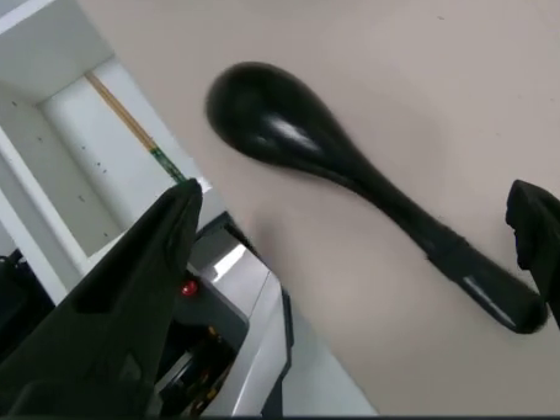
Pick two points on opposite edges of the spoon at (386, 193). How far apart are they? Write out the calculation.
True size ≈ 15.8 cm
Edge pixels: (215, 80), (522, 282)
Size in the image = √((522 − 215)² + (282 − 80)²) = 367 px
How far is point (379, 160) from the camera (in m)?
0.181
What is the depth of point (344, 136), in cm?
15.7
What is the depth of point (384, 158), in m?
0.181
